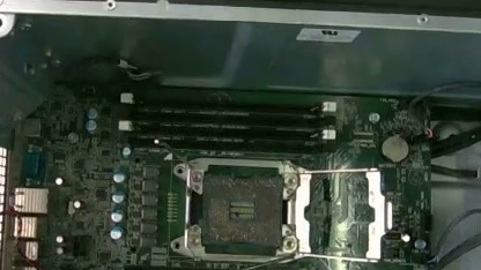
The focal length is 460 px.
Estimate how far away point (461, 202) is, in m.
0.354
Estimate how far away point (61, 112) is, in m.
0.344
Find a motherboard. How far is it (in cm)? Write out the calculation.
Pixel: (289, 196)
Edge pixels: (29, 242), (429, 246)
Apparent size = sqrt((429 - 29)**2 + (246 - 242)**2) = 400 px
Physical size ~ 29.0 cm
Distance = focal length * physical size / apparent size = 460 * 29.0 / 400 = 33.4 cm
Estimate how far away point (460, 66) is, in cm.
26.9
